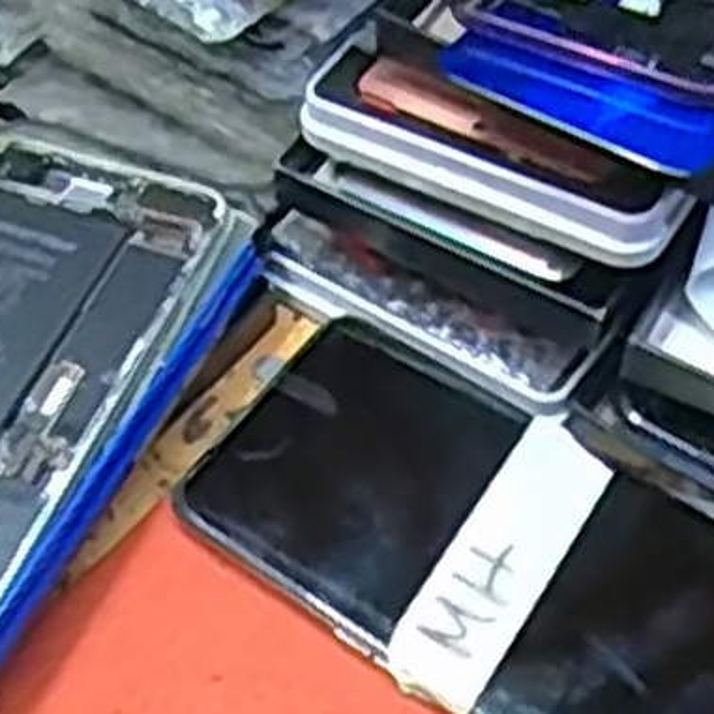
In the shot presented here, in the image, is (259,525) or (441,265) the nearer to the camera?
(259,525)

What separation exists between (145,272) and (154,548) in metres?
0.073

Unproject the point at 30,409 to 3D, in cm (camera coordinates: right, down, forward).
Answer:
(-7.9, 1.3, 35.1)

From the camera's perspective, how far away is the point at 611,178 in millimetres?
346

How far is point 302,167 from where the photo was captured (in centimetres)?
38.6

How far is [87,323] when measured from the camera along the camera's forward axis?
0.369 m

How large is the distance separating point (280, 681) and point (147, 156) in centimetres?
15.7

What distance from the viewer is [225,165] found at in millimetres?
409

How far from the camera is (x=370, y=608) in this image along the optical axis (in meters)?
0.340

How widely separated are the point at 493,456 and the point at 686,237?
7.2 centimetres

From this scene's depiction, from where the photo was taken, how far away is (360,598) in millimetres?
342

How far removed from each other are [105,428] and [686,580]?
0.140 m

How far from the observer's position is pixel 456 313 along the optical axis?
39.3cm

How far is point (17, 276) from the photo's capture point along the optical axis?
0.379 meters

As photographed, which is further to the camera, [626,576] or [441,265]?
[441,265]

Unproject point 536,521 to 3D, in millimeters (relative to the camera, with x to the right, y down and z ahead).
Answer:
(43, 39, 350)

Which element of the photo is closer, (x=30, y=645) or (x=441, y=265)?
(x=30, y=645)

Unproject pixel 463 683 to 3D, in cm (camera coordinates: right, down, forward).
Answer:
(2.4, 7.2, 33.0)

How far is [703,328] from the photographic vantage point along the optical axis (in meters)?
0.363

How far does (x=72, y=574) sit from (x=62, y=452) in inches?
1.16

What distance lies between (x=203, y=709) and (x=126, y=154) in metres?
0.164
